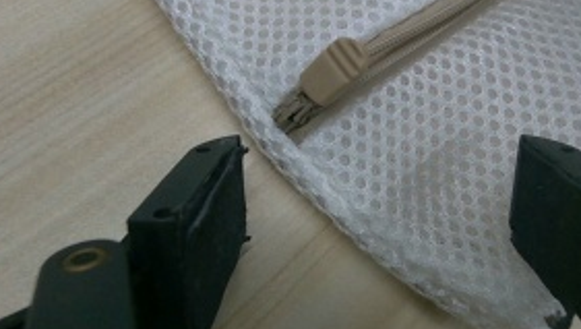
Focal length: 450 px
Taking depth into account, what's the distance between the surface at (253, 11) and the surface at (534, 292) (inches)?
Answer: ~4.1 inches
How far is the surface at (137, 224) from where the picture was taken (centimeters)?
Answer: ~6.6 centimeters
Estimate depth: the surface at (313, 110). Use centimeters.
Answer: ~11.8 centimeters
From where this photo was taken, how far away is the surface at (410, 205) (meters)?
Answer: ~0.114 meters
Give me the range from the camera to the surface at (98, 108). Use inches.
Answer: ~4.6 inches
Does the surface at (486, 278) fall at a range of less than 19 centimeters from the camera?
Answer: yes
